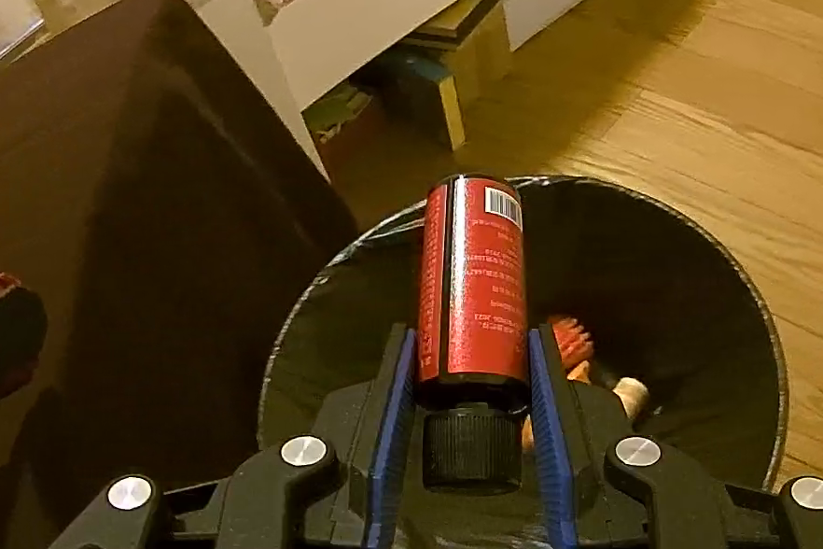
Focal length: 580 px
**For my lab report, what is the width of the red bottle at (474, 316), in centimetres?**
2.2cm, roughly.

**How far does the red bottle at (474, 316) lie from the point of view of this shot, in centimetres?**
Estimated at 11.2cm.

